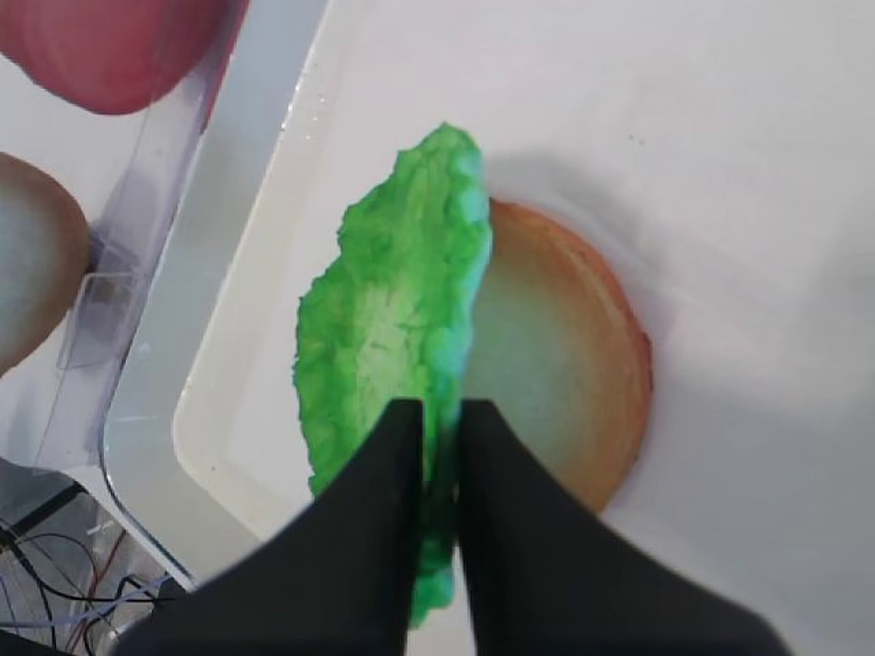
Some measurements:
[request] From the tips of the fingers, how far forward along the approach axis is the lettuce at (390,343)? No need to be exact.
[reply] approximately 2 centimeters
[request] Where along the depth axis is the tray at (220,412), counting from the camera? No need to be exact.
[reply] approximately 26 centimeters
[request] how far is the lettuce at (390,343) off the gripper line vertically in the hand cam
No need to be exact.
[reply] 1 centimeter up
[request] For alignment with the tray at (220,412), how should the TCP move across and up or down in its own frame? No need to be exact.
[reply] 8 centimeters left; 7 centimeters down
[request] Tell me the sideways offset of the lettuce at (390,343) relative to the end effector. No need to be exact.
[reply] 1 centimeter left
